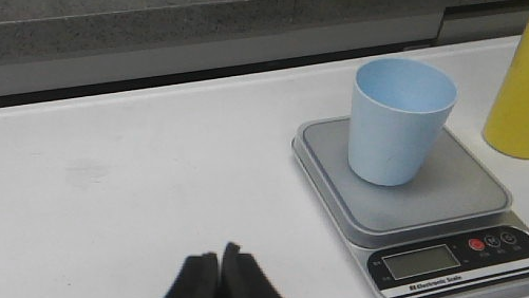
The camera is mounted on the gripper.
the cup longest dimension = 10.2 cm
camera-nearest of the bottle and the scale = the scale
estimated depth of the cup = 42.8 cm
